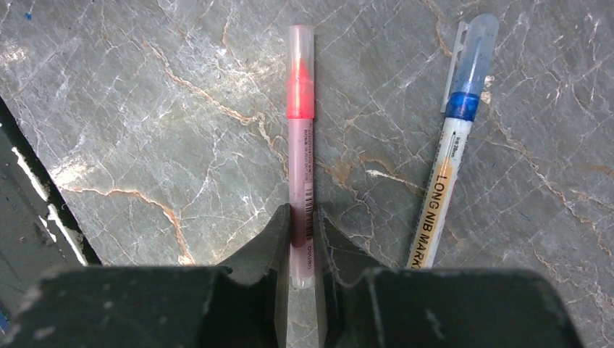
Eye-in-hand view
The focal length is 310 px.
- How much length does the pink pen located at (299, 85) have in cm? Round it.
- I'd guess 12 cm.
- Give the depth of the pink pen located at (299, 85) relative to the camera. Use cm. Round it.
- The pink pen located at (299, 85) sits about 13 cm away.
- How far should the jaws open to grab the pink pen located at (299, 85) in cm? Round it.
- Close to 1 cm.
